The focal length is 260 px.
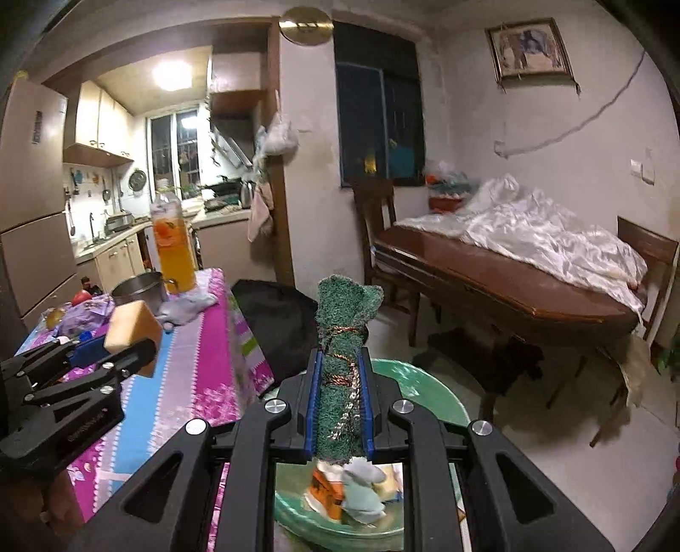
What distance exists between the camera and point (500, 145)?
4.422 ft

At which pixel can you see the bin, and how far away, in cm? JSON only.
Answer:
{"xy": [417, 382], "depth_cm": 32.8}

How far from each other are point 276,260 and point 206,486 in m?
1.763

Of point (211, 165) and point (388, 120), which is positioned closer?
point (388, 120)

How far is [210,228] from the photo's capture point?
154.2 centimetres

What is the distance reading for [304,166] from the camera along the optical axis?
1409mm

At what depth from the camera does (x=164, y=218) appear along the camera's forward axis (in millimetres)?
521

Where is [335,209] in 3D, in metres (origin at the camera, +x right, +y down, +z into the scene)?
(-0.027, -0.512, 1.601)

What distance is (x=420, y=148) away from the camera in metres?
1.844

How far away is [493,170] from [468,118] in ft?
1.563

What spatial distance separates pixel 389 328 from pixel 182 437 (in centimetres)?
174.0

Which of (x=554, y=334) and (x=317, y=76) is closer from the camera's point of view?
(x=554, y=334)

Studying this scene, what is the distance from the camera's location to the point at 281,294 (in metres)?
1.619

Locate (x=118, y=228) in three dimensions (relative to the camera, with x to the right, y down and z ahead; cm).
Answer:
(-254.1, -71.7, 213.7)

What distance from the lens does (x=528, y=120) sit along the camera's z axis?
1070 millimetres

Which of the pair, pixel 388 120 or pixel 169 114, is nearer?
pixel 388 120

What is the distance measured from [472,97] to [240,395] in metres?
2.236

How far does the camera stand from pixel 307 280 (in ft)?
5.579
